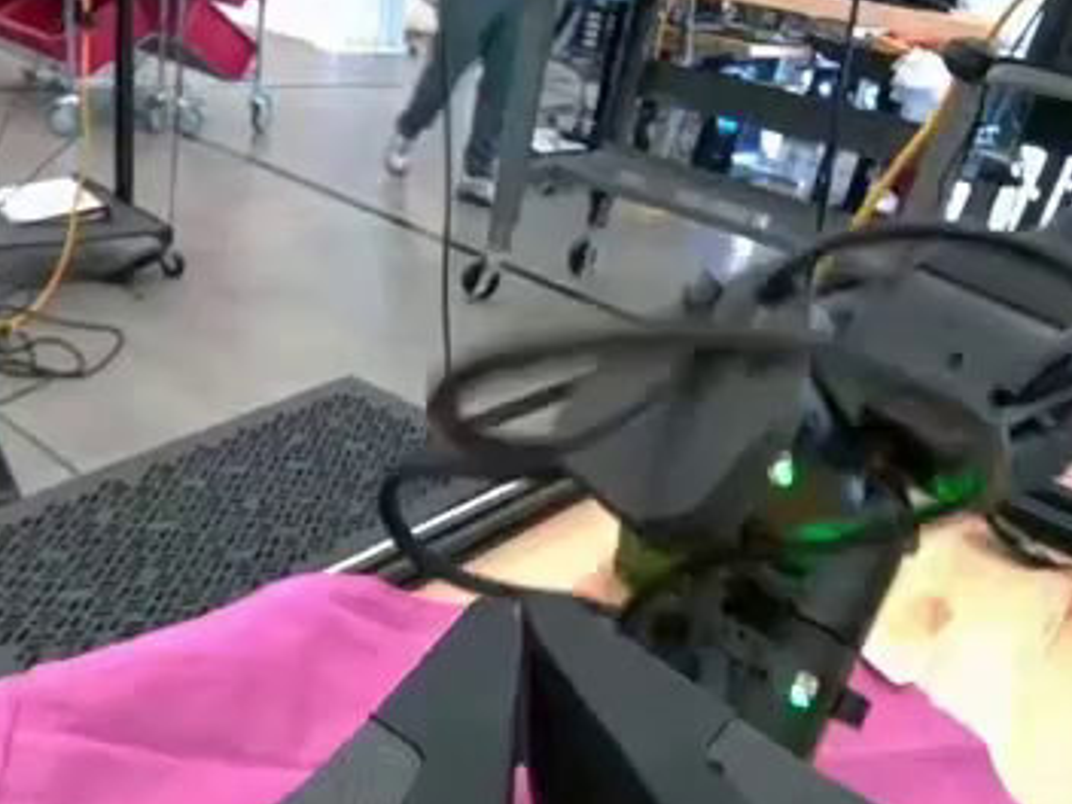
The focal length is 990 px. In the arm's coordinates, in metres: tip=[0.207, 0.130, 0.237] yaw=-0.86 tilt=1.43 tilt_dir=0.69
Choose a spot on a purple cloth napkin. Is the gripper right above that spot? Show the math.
Purple cloth napkin: at (144, 741)
Where the gripper would land: below the picture
Gap right in the picture: about -0.102 m
Gap up in the picture: about 0.221 m
Picture right, in the arm's axes = (cos(yaw), sin(yaw)) = (cos(-0.86), sin(-0.86)) = (0.652, -0.758)
Picture up, in the arm's axes = (-sin(yaw), cos(yaw)) = (0.758, 0.652)
Move = gap right * picture right + gap up * picture up = -0.102 * (0.652, -0.758) + 0.221 * (0.758, 0.652) = (0.101, 0.221) m
New position = tip + move = (0.207, 0.130) + (0.101, 0.221) = (0.308, 0.351) m
Length of the move = sqrt(0.101^2 + 0.221^2) = 0.243 m
Lined up (within 0.02 m)? 0.243 >= 0.02, so no
